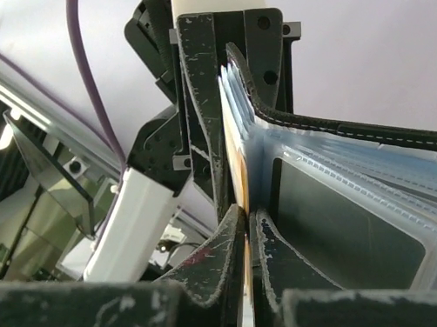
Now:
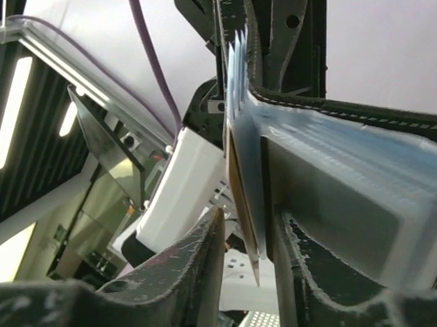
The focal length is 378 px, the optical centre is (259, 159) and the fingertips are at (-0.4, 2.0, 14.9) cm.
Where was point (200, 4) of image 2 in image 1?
[154, 41]
